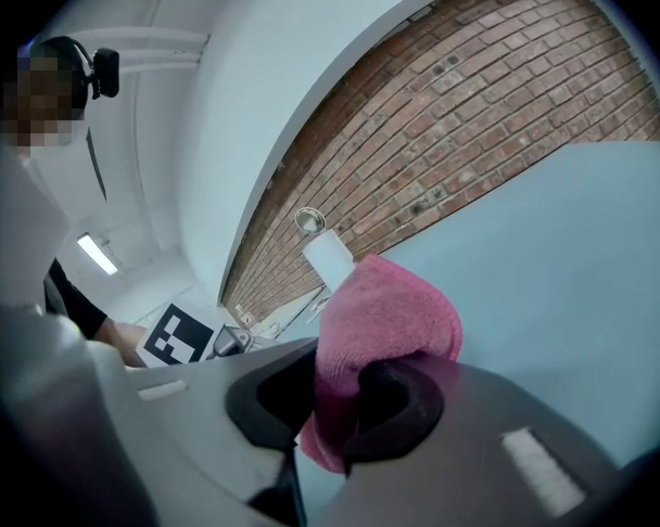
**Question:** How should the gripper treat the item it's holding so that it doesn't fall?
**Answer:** Keep a firm, steady pinch

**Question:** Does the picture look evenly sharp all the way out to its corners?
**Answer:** No, the corners are dark and the view is warped and soft toward the edges.

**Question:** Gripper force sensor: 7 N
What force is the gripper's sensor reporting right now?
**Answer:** The gripper force sensor reads 7 N.

**Question:** Which has the lower depth value, the pink cloth @ x=388, y=309 or the spot at x=482, y=325?
**Answer:** The pink cloth @ x=388, y=309.

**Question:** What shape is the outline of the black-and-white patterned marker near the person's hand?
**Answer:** Roughly square

**Question:** Which one is more in the foreground, the spot at x=312, y=269 or the spot at x=363, y=256?
**Answer:** The spot at x=363, y=256.

**Question:** From where this photo was taken, how far away is the spot at x=216, y=307?
**Answer:** Approximately 3363 mm.

